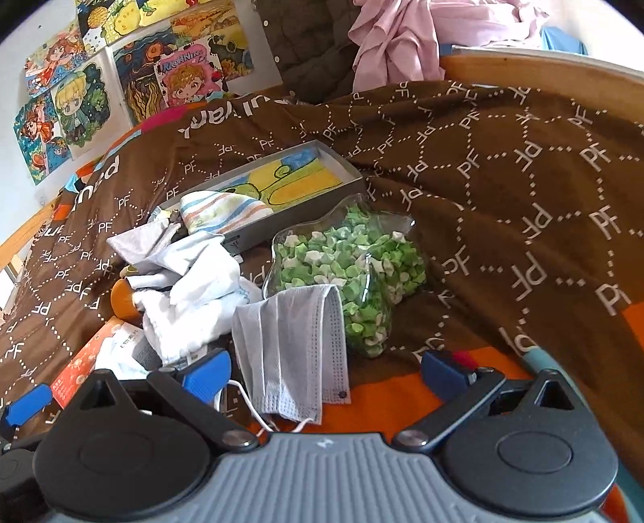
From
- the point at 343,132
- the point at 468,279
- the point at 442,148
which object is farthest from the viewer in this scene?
the point at 343,132

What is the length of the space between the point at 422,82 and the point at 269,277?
38.6 centimetres

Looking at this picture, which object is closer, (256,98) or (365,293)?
(365,293)

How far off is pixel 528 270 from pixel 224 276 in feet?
0.91

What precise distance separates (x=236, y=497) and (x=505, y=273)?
23.8cm

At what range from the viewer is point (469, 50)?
0.36 metres

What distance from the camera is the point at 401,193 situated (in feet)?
1.11

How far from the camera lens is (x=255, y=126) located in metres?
0.60

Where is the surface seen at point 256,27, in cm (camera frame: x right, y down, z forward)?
(-27.6, -100.2, 84.4)

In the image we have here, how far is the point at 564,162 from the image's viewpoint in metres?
0.19

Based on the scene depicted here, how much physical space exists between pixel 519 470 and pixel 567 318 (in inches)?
6.75

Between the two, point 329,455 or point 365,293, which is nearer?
point 329,455

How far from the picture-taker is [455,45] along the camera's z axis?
390mm

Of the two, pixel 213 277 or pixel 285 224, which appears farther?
pixel 285 224

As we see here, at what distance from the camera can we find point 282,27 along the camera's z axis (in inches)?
25.47

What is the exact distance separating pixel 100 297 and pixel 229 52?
104.4cm

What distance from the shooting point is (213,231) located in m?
0.41

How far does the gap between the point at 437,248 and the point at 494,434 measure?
24.5 centimetres

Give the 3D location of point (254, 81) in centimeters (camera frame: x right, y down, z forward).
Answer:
(-28.9, -79.1, 97.5)

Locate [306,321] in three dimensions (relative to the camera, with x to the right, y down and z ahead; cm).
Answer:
(-1.2, 2.6, 18.6)

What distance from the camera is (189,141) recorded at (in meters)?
0.61

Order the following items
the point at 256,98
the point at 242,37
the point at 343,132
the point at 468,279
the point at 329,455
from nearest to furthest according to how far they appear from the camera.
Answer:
the point at 329,455 → the point at 468,279 → the point at 343,132 → the point at 256,98 → the point at 242,37

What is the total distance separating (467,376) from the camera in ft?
0.29
